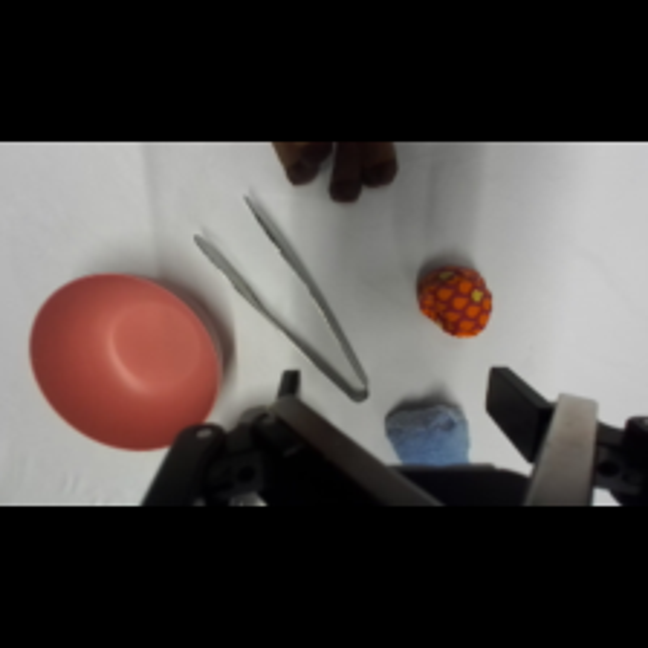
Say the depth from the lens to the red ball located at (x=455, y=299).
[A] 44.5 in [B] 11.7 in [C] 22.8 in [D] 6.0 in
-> [B] 11.7 in
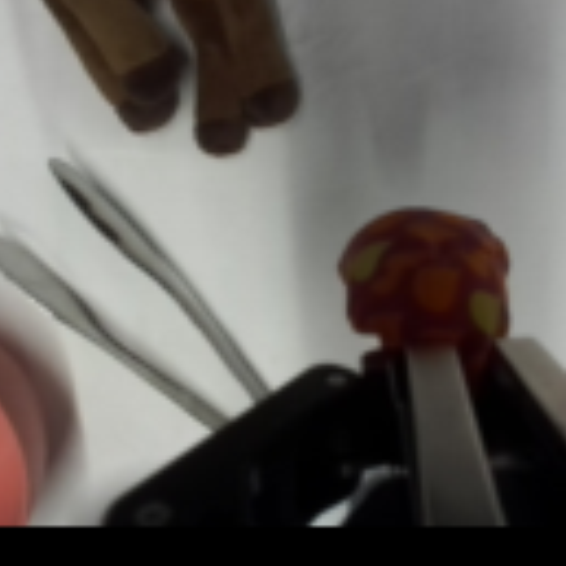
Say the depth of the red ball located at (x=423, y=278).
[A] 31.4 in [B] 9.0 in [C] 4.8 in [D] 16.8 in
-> [C] 4.8 in
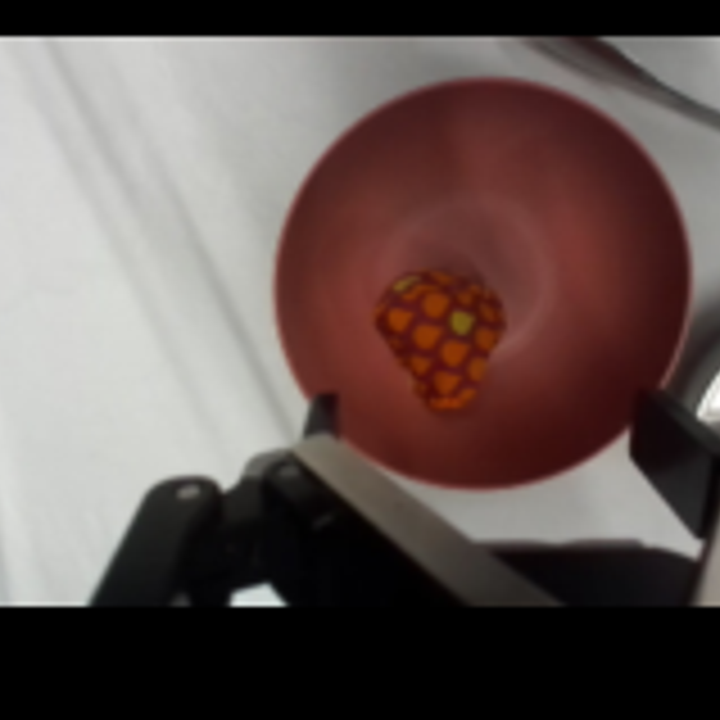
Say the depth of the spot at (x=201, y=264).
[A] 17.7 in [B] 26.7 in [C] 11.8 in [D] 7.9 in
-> [C] 11.8 in
